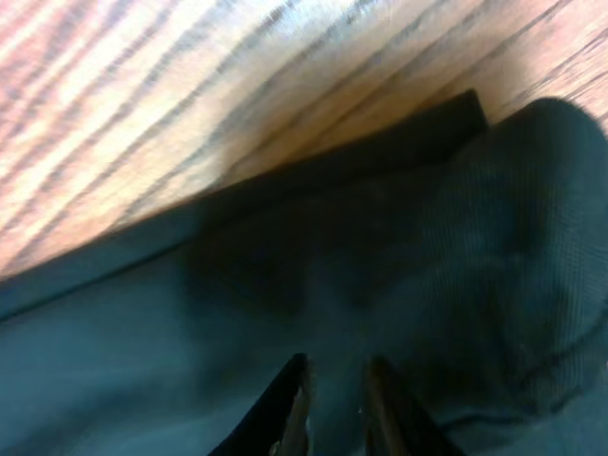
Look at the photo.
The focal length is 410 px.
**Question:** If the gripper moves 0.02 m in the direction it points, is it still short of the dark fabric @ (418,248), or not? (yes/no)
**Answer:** yes

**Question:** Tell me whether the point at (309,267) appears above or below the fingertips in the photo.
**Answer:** above

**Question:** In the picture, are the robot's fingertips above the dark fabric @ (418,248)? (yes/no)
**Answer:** no

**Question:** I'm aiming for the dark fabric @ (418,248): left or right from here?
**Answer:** right

